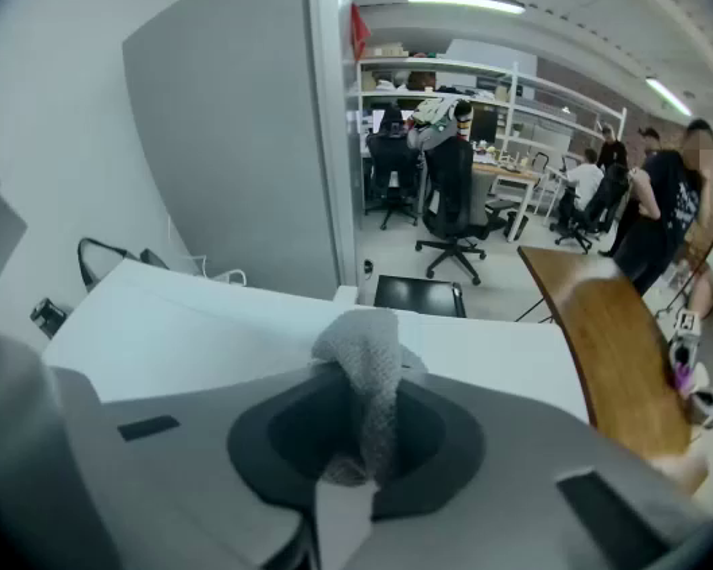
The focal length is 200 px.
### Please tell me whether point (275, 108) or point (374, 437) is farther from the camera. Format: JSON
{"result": "point (275, 108)"}

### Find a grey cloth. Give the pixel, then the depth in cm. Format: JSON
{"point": [363, 377], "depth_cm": 9.1}

